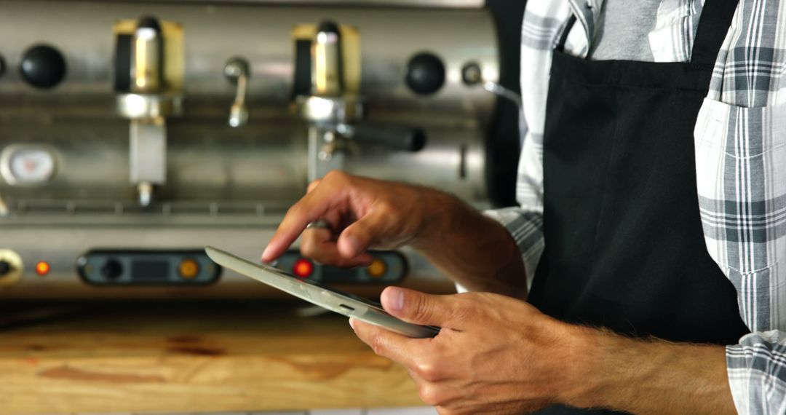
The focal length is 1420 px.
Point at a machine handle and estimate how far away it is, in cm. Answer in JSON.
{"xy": [388, 136], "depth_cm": 174.9}
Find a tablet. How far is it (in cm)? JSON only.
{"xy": [321, 294], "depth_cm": 121.2}
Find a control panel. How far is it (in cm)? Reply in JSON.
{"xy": [147, 268], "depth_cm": 173.2}
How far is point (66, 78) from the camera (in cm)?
181.3
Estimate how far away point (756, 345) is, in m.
1.213
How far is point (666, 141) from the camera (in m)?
1.330
